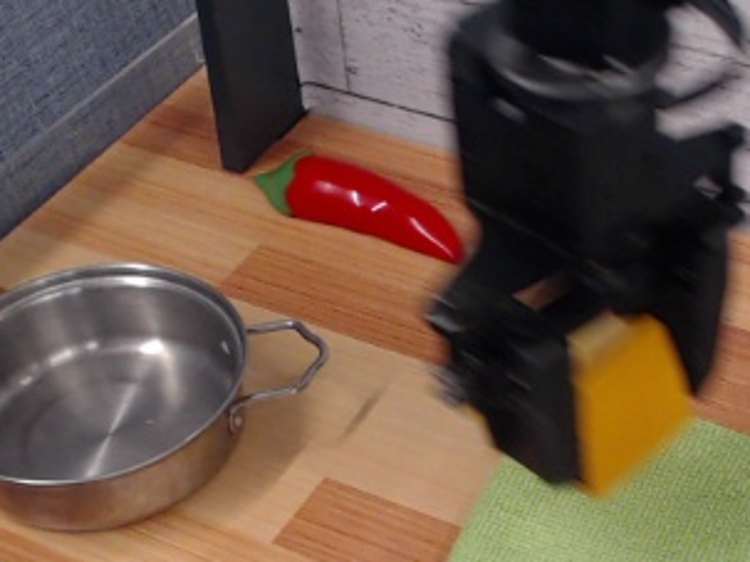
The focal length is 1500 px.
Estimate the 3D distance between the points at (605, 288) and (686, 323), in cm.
3.6
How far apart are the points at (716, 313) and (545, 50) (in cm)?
9.7
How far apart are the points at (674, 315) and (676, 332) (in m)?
0.005
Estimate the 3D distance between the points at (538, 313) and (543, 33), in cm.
6.9
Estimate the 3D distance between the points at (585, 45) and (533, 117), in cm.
2.4
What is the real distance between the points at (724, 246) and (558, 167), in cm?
6.2
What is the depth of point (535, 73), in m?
0.324
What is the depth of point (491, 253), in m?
0.353
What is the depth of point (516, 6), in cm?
32.7
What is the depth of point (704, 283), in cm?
38.7
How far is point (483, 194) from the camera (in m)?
0.371
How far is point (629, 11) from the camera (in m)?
0.319
